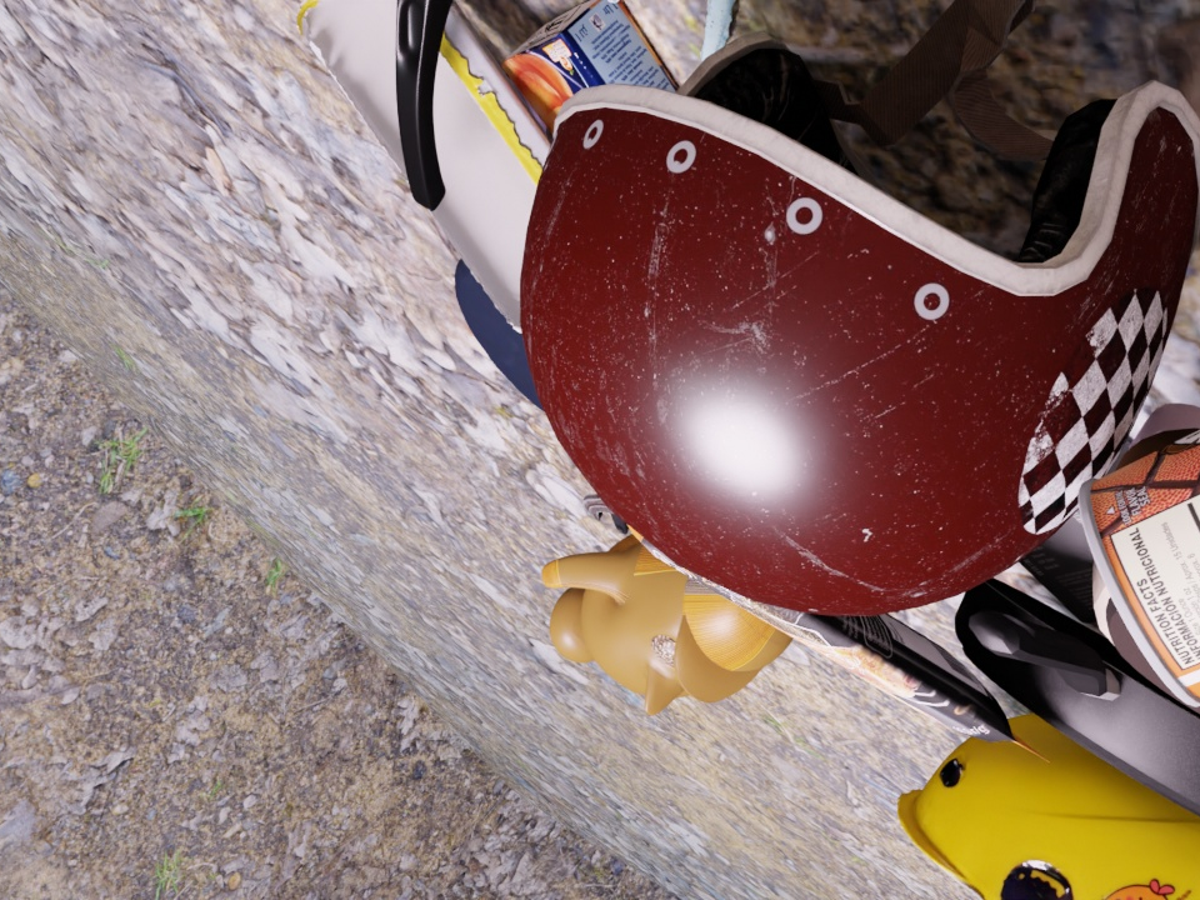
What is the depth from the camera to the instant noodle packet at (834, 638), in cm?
55.5
